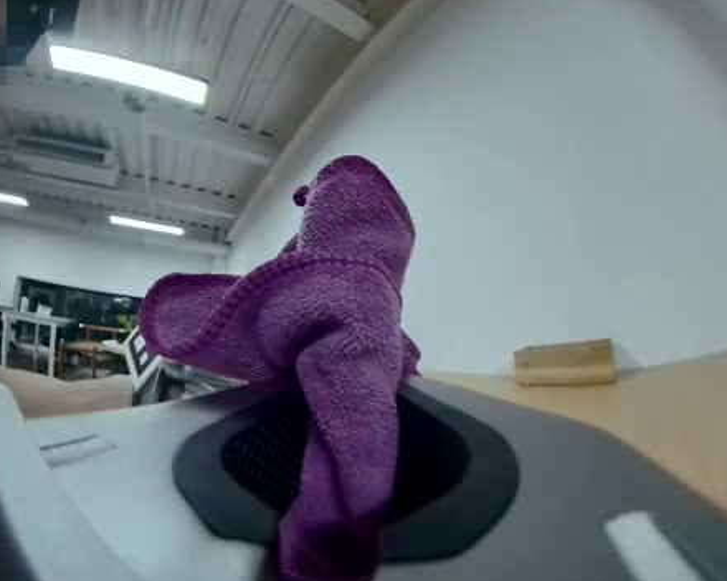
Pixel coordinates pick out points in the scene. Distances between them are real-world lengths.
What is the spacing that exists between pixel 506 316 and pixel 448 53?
109.7cm

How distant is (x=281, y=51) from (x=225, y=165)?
5.485ft

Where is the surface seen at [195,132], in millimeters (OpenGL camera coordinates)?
(-1579, 1425, -1774)

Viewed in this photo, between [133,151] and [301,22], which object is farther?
[133,151]

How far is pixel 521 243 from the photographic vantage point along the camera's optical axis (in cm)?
64.1

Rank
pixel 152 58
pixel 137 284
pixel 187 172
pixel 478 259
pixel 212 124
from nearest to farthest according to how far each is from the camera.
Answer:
pixel 478 259 < pixel 152 58 < pixel 212 124 < pixel 187 172 < pixel 137 284

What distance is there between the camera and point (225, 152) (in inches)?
81.64

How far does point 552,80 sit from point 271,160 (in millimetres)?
2481

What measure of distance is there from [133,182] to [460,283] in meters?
4.02

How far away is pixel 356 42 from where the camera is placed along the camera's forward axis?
1.12 meters

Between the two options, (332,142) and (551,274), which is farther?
(332,142)

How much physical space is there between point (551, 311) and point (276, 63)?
2241mm

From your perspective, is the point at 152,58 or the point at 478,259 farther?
the point at 152,58

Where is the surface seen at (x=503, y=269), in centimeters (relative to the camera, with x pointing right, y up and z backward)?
(41.0, 5.2, -68.6)

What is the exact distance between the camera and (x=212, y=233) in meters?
3.67

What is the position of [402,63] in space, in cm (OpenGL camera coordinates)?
(21.7, 117.8, -98.8)

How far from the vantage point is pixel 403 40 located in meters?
0.97

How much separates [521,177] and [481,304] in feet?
1.32

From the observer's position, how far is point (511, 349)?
2.157 feet

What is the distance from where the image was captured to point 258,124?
198.8cm

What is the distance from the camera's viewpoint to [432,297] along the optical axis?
2.924ft

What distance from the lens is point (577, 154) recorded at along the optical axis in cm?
49.0

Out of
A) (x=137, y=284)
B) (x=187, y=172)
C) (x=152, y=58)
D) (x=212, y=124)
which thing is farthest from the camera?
(x=137, y=284)
